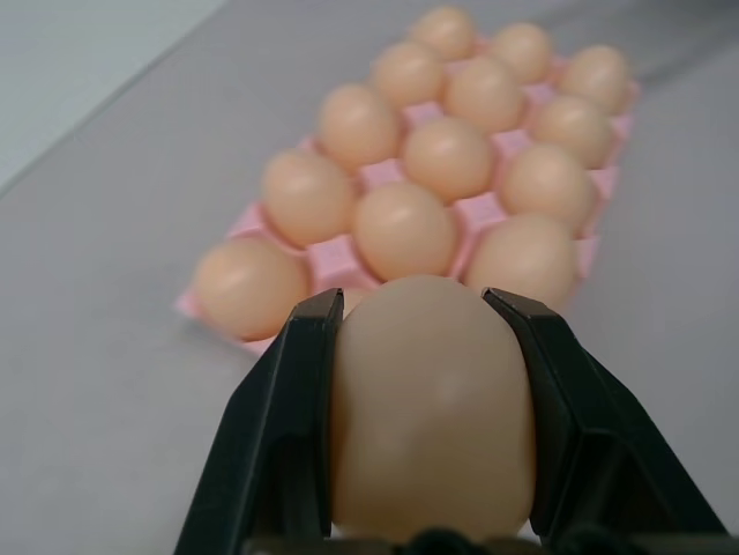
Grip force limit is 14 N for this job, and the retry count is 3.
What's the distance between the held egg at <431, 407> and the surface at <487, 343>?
0.015 m

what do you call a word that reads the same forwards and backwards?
It's called a palindrome.

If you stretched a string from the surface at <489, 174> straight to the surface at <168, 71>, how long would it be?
0.210 m

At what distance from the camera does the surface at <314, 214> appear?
0.177 m

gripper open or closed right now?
Closed on an object.

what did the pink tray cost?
Can't tell from a photo.

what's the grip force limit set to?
14 N

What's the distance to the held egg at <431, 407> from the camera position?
0.068 m

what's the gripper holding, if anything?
A light brown egg.

